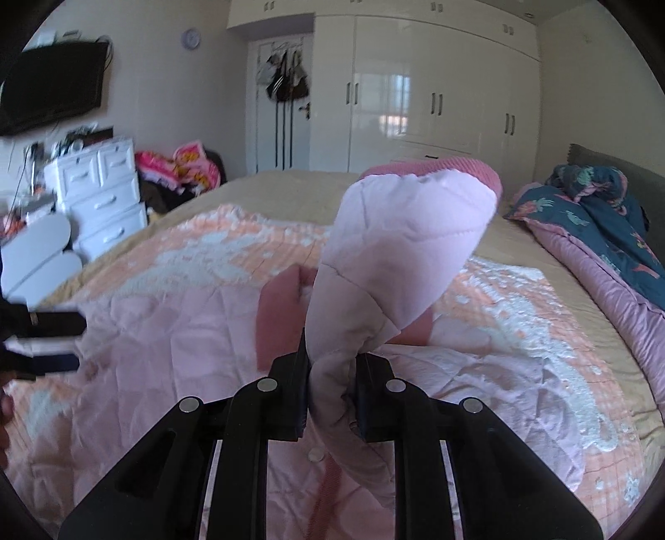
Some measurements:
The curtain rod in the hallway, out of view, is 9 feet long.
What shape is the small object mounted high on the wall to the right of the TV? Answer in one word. Round
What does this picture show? A black gripper holds part of a quilted pale-pink garment above a bed in a bedroom with white wardrobes and a wall-mounted TV.
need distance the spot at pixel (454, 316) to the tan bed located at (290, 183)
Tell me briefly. Best guess: 1.0 m.
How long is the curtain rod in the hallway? The curtain rod in the hallway is 9 feet long.
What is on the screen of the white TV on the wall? The TV is black, and its screen looks blank.
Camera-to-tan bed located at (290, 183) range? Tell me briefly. Estimated at 1.1 m.
